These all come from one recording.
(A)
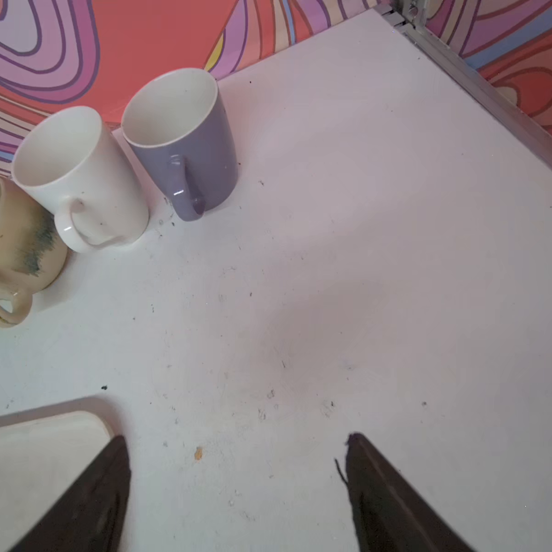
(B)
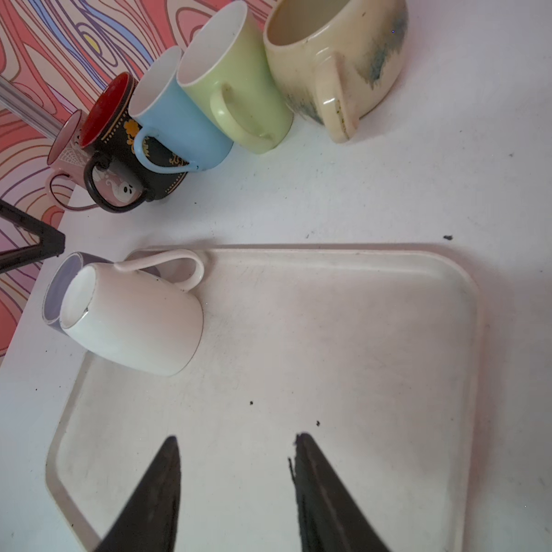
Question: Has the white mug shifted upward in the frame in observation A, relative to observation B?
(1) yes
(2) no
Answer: 1

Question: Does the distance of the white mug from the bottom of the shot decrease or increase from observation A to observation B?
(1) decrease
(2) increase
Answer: 1

